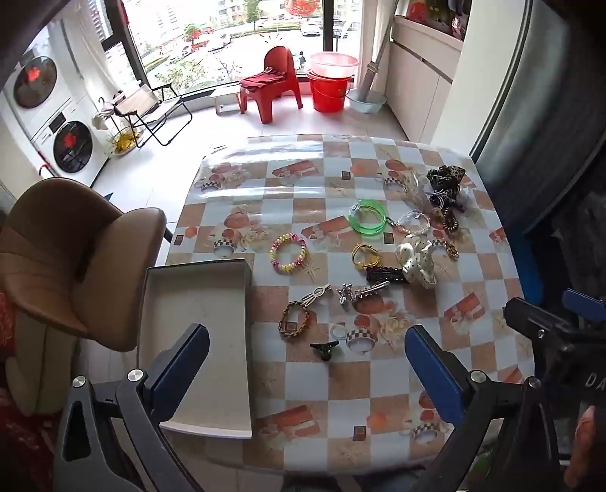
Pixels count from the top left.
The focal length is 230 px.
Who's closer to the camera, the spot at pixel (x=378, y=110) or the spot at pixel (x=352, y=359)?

spot at pixel (x=352, y=359)

